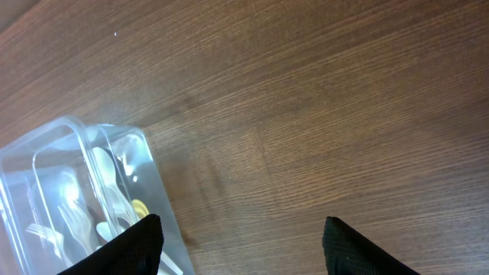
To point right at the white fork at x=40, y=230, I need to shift 12.5 inches left and 8.7 inches down.
